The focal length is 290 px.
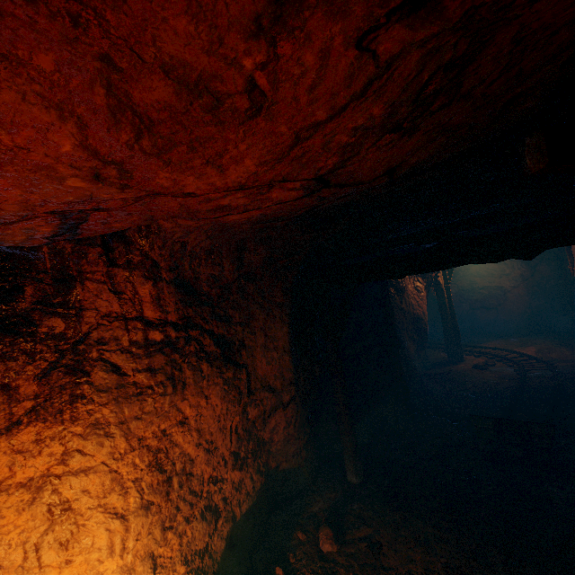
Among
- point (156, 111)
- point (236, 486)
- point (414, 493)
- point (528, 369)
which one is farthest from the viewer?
point (528, 369)

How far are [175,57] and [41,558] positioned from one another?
4.06m

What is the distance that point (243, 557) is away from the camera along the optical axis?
4059 millimetres

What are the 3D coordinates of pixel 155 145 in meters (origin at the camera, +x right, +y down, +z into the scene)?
(-0.64, -0.69, 1.41)

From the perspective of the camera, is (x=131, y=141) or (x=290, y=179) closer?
(x=131, y=141)

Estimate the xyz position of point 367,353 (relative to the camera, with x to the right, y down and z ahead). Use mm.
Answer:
(1885, 1548, 6738)

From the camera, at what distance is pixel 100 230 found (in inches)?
105

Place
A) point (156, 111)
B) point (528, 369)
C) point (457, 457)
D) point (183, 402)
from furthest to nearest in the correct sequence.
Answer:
1. point (528, 369)
2. point (457, 457)
3. point (183, 402)
4. point (156, 111)

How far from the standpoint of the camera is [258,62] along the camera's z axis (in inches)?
38.0

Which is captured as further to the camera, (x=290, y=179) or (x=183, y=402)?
(x=183, y=402)

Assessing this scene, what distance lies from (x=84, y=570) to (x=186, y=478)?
1124 mm

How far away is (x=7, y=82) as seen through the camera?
37.0 inches

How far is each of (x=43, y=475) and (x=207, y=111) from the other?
3.42 metres

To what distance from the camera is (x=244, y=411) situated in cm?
450

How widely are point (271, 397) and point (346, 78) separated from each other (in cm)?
467

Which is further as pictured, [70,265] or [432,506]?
[432,506]

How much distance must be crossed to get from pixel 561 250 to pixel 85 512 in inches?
692

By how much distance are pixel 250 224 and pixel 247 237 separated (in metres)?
0.63

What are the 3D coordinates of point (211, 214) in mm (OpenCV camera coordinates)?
(-640, -617, 2424)

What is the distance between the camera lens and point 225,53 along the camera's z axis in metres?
0.91

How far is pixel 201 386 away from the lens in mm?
3814

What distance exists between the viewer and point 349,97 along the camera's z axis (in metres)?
1.20

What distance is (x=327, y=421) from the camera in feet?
20.6
